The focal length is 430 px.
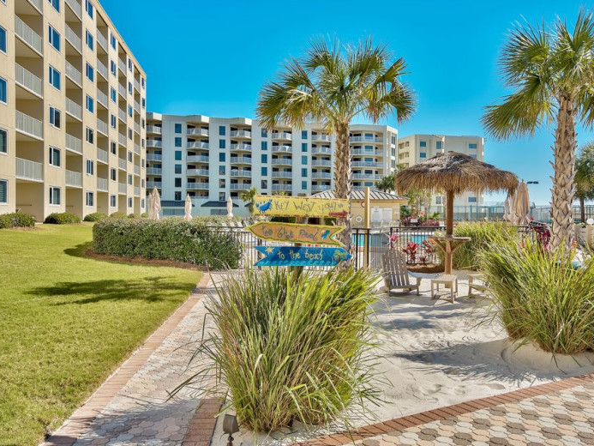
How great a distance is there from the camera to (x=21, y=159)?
81.4ft

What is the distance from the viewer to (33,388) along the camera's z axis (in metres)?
4.49

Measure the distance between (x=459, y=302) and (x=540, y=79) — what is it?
472 centimetres

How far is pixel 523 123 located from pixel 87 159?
33.4m

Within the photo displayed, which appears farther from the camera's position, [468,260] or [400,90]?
[468,260]

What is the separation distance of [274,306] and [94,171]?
3628 cm

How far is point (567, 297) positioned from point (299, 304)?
3436 millimetres

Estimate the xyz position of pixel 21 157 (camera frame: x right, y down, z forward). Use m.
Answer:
(-17.23, -4.11, 27.82)

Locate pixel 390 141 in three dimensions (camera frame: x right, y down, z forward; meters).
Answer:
(17.08, -14.79, 78.79)

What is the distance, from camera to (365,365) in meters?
4.14

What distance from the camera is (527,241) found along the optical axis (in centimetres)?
581

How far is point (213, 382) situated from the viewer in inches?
189

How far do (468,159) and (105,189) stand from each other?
34364 mm

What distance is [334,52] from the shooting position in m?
10.4

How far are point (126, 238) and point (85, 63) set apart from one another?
25.5 meters

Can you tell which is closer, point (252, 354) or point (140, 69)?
point (252, 354)

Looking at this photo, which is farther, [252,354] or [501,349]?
[501,349]

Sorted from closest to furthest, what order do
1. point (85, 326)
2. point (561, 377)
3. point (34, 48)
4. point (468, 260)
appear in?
point (561, 377) → point (85, 326) → point (468, 260) → point (34, 48)

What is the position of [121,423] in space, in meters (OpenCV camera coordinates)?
(-1.56, 1.78, 3.92)

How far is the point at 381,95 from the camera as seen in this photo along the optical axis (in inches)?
438

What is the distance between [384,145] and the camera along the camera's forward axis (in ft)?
254

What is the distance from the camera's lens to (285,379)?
350cm

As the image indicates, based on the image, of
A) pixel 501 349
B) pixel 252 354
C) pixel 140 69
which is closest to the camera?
pixel 252 354
